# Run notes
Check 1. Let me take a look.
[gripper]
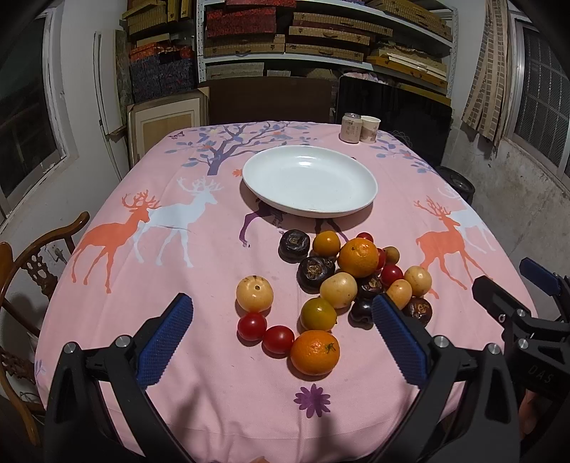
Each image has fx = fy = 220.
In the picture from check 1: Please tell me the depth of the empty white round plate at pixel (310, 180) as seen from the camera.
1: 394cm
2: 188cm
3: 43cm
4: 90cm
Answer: 3
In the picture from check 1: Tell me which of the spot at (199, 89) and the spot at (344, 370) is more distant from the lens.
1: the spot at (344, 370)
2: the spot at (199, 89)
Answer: 2
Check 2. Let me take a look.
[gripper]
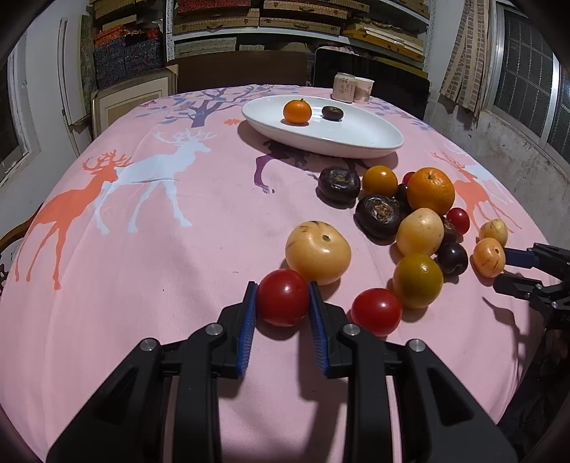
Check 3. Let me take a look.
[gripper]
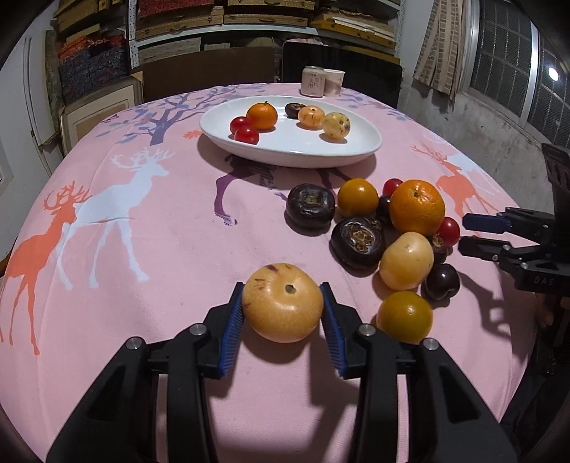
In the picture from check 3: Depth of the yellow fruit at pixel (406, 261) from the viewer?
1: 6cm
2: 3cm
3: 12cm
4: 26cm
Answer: 3
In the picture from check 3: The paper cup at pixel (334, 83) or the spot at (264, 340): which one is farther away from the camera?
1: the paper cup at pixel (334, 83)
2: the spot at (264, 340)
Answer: 1
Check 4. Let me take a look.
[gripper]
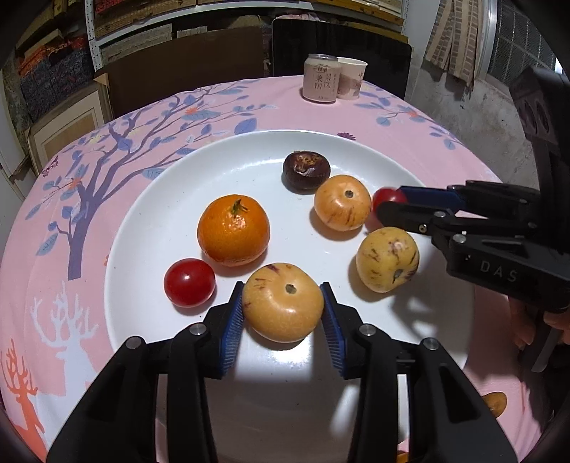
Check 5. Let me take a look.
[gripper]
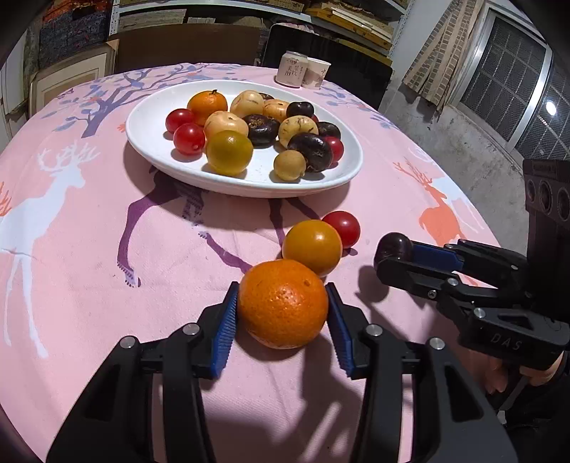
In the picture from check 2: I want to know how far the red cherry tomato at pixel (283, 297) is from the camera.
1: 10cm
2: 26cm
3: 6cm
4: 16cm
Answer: 1
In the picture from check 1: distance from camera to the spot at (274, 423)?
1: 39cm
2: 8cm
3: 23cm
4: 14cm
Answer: 4
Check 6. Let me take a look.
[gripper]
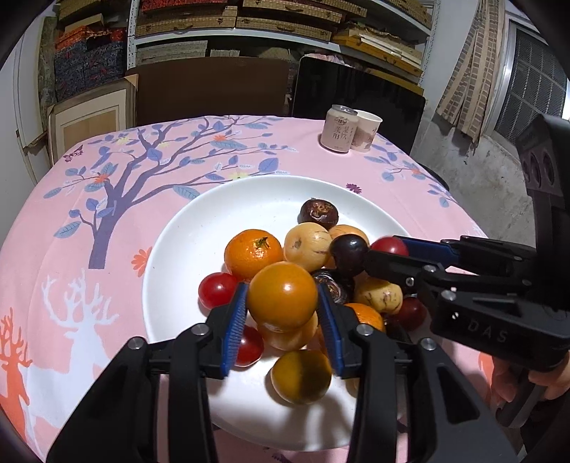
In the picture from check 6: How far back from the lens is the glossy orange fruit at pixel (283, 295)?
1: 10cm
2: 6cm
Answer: 1
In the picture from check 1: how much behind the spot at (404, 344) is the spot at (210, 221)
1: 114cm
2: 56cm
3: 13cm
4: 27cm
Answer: 4
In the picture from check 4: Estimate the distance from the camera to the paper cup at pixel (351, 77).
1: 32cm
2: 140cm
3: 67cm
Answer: 1
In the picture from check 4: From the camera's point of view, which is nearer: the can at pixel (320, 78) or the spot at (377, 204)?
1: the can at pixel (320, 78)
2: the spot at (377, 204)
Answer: 2
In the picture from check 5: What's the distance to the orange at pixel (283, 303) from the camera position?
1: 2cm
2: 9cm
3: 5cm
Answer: 2
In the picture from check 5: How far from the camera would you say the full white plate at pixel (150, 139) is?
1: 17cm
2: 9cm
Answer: 1
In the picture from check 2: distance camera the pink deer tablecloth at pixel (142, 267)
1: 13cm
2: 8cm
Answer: 1
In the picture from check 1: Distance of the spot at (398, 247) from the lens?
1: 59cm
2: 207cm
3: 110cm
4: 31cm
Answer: 4
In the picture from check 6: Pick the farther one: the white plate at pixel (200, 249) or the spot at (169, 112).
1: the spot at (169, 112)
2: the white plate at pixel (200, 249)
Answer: 1
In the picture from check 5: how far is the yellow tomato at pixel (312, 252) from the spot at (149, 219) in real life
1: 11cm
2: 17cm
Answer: 1
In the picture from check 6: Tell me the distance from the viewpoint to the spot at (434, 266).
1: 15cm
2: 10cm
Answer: 2
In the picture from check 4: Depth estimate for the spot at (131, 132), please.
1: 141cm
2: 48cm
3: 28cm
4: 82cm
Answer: 3
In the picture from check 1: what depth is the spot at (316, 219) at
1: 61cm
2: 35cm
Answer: 2
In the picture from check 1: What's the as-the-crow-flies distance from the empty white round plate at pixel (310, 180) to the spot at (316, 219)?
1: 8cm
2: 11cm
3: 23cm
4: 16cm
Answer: 2
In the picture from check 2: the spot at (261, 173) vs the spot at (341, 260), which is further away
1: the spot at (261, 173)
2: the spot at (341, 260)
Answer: 1
